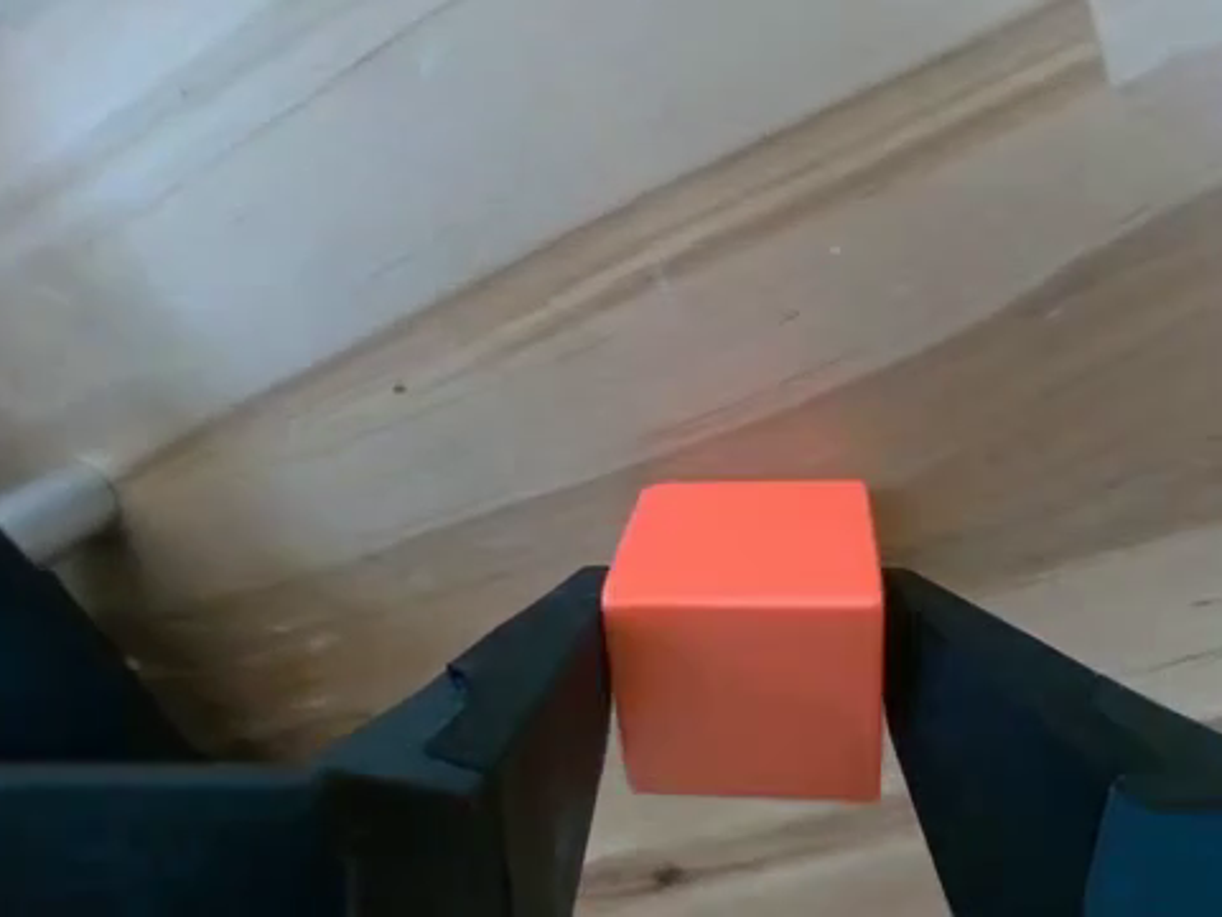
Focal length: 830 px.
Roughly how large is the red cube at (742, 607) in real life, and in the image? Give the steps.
True span ≈ 3.9 cm
Edges: (742, 482), (742, 796)
Span in pixels = 796 - 482 = 314 px
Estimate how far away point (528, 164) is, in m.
0.101
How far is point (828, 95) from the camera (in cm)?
9.3
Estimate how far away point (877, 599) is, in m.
0.087
